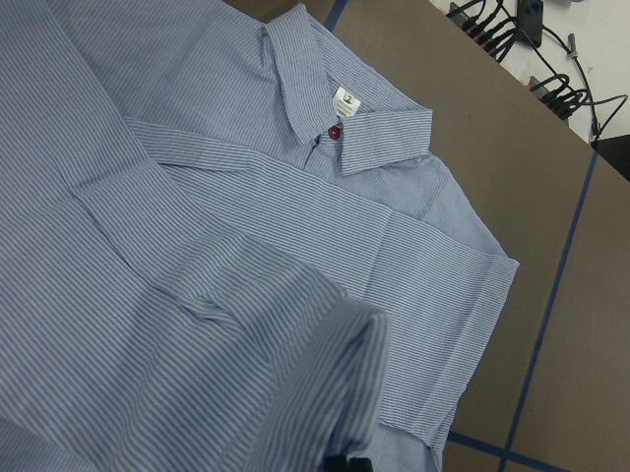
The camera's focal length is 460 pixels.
[INFO] nearer item, the shirt at (169, 343) vs the label: the shirt
[INFO] width across the label: 24 mm
[INFO] Euclidean the shirt at (169, 343)–the label at (346, 103): 271 mm
